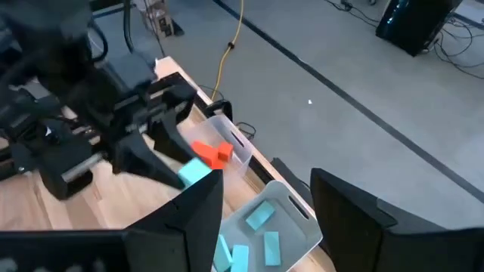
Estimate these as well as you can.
gripper advance to level with the light blue rectangular block at column 240, row 249: 255 millimeters
the light blue rectangular block at column 240, row 249 offset left or right: 22 millimeters left
sideways offset of the light blue cube at column 195, row 169 from fingertips: 71 millimeters left
gripper-frame vertical shift to the light blue rectangular block at column 240, row 249: 300 millimeters down
